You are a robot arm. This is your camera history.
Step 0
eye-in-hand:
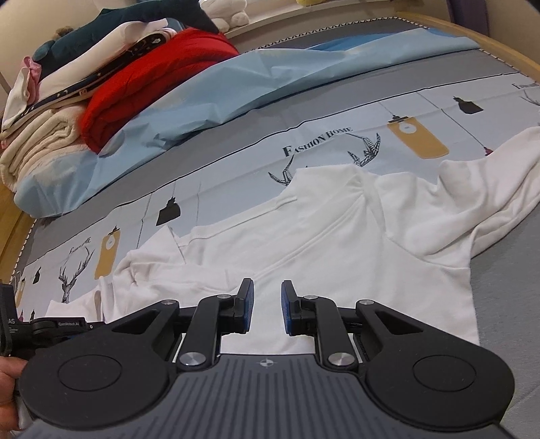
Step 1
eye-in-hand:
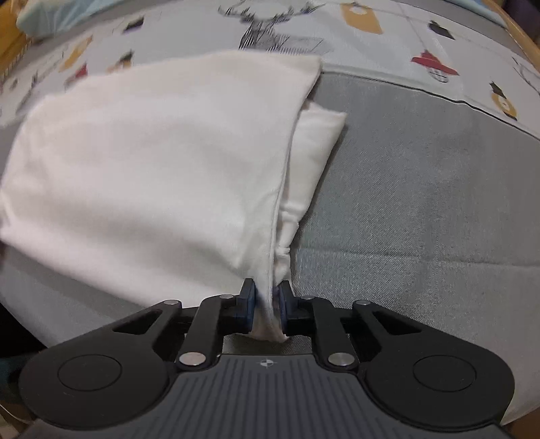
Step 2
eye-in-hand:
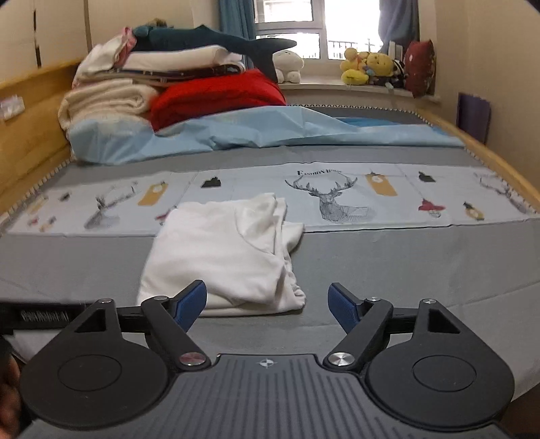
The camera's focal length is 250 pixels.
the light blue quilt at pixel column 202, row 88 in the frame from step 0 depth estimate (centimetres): 57.3
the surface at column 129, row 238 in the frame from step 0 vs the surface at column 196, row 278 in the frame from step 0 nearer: surface at column 196, row 278 in the frame from step 0
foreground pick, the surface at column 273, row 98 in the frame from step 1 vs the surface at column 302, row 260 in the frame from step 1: surface at column 302, row 260 in the frame from step 1
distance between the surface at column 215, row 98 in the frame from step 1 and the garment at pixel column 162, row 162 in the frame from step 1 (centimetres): 8.3
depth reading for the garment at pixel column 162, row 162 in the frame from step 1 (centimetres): 20.0
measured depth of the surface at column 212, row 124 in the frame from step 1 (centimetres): 20.4
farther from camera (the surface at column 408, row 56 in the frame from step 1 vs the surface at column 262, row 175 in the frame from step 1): surface at column 408, row 56 in the frame from step 1
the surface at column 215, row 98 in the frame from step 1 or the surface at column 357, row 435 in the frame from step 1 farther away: surface at column 215, row 98 in the frame from step 1
